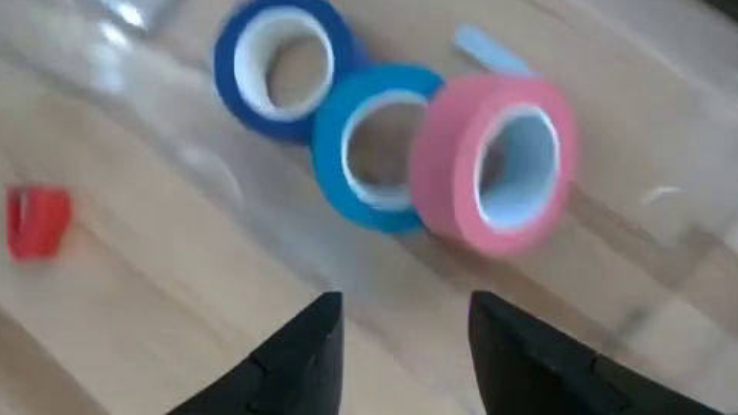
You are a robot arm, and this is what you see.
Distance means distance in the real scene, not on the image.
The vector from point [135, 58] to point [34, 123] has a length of 7.1 centimetres.
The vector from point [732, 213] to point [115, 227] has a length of 27.8 centimetres.
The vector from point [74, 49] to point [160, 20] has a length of 5.3 centimetres.
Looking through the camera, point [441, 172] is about 16.0 centimetres away.
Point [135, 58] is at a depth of 25.2 centimetres.
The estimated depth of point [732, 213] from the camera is 19.1 centimetres.
